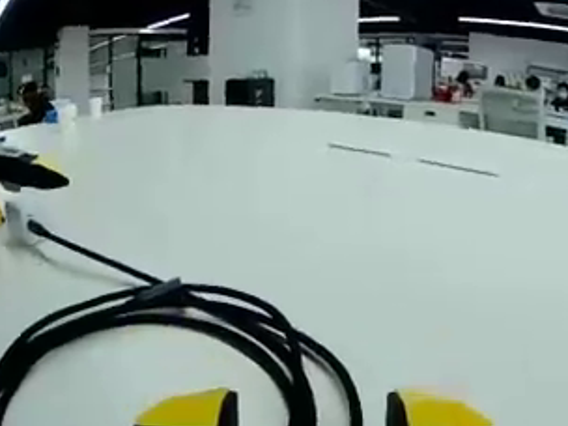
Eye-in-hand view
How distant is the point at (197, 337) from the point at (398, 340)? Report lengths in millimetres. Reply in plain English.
A straight line from the point at (398, 340) to the point at (197, 337) would be 96 millimetres long.
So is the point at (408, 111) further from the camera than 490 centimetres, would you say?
No
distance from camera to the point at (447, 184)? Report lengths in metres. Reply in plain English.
In this image, the depth of the point at (447, 184) is roughly 0.452 metres.
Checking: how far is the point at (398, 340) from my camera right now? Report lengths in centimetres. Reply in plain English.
The distance from the camera to the point at (398, 340) is 17.4 centimetres.
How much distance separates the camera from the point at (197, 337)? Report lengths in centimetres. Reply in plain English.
Looking through the camera, the point at (197, 337) is about 17.9 centimetres away.
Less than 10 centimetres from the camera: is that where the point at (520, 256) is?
No
